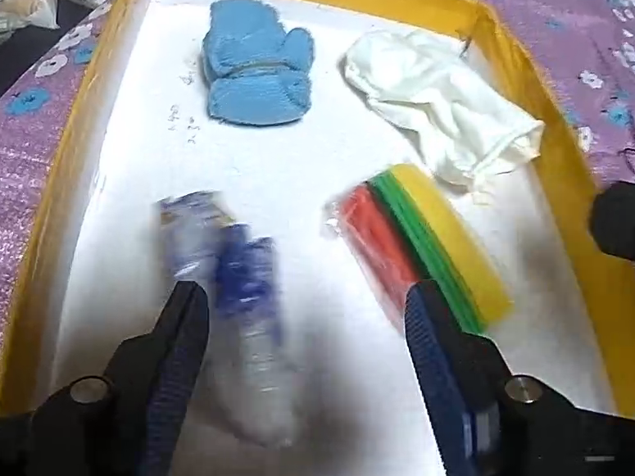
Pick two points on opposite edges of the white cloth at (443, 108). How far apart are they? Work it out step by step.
Physical span: about 11.1 cm
Edges: (365, 33), (510, 171)
Apparent span = sqrt((510 - 365)^2 + (171 - 33)^2) = 200 px
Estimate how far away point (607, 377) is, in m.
0.182
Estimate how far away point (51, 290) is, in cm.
14.9
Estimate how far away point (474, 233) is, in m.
0.233
